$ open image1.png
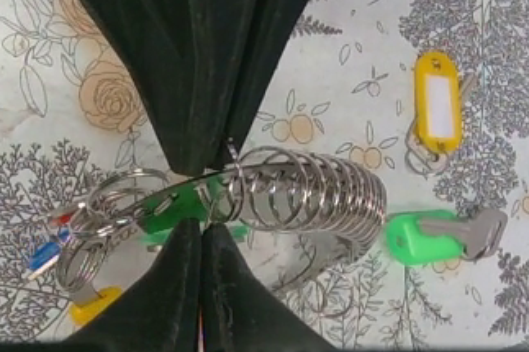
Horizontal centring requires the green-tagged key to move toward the left.
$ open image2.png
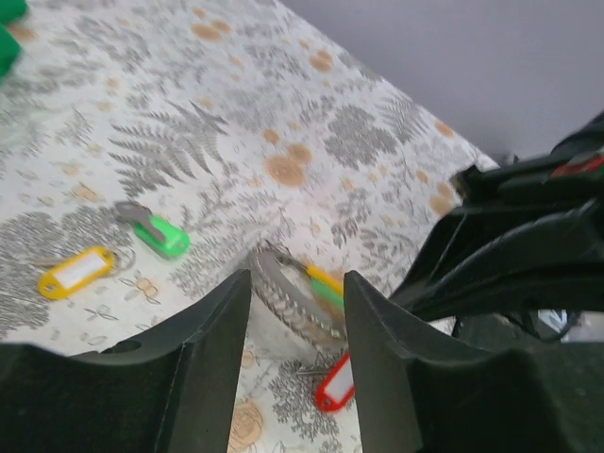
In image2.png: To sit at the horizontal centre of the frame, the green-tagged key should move right.
